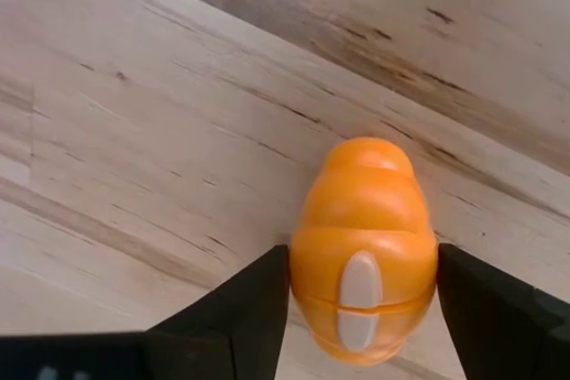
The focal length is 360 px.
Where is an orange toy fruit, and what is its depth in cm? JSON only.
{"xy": [364, 241], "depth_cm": 8.7}
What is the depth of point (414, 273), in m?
0.090
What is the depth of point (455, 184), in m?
0.108
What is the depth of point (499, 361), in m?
0.071
